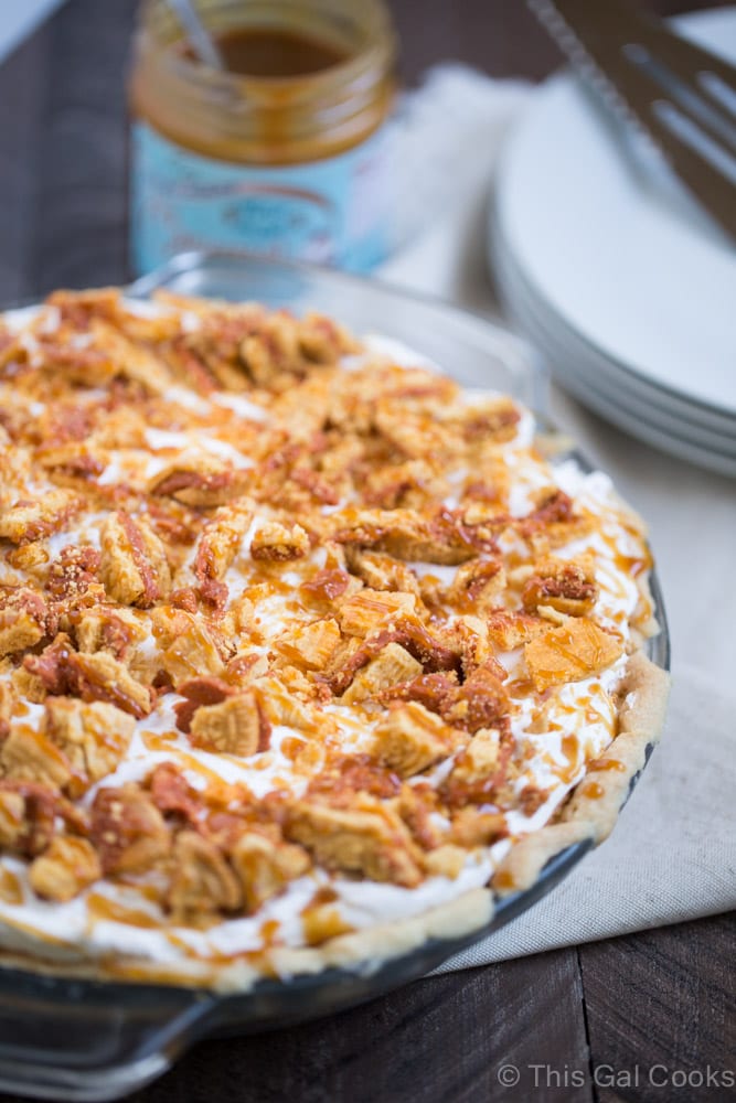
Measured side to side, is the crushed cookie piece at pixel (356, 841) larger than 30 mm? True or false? False.
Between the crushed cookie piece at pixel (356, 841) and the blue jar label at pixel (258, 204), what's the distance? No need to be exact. About 272 mm.
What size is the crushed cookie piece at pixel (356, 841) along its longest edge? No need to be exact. About 31 mm.
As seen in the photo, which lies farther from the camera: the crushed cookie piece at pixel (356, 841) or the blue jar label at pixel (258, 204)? The blue jar label.
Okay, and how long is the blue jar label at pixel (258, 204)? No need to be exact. About 83 mm.
